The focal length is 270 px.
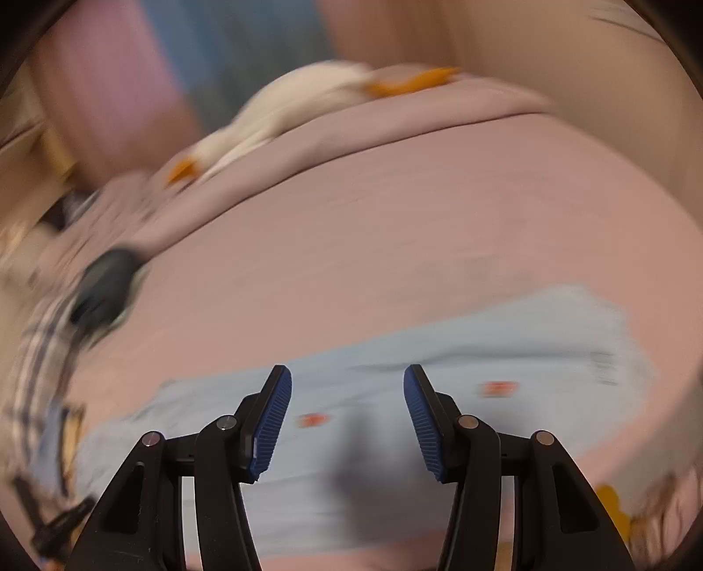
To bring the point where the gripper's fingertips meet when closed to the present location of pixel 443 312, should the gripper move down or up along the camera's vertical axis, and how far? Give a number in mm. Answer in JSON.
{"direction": "up", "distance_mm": 27}

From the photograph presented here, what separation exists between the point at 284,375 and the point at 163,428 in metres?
0.281

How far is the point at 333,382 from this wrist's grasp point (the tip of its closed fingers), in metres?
0.107

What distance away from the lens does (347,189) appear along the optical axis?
428 millimetres

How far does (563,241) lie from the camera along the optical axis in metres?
0.229

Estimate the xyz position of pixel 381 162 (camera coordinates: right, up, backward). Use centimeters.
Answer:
(5.7, 25.8, -45.3)

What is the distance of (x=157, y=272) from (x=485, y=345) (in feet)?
2.181

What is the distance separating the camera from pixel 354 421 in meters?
0.203

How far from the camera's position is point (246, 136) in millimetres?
614

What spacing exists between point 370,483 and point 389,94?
2.732 ft

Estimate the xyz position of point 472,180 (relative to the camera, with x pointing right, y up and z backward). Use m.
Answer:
(0.179, 0.178, -0.340)

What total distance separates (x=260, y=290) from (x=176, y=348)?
6.24 inches

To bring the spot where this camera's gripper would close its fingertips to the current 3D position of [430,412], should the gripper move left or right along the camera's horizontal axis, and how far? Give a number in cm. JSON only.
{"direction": "right", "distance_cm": 2.5}

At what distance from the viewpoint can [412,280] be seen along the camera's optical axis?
27.1cm

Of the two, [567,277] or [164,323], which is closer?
[567,277]

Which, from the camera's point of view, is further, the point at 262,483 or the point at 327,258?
the point at 327,258

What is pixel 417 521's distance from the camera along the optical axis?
140 millimetres

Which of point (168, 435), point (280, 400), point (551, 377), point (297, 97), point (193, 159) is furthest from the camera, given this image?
point (193, 159)

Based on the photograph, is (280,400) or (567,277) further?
(567,277)

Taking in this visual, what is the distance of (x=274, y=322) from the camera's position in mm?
299

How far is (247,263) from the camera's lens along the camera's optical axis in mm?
394

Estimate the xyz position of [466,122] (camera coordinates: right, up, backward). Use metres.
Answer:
(0.273, 0.421, -0.492)

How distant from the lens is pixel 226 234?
1.593 ft

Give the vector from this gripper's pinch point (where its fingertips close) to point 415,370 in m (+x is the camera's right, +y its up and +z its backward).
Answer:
(0.025, 0.009, 0.024)

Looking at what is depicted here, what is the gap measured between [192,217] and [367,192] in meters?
0.444

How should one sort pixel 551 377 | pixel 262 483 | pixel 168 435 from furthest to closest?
pixel 168 435 > pixel 262 483 > pixel 551 377

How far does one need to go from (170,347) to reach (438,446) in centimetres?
40.2
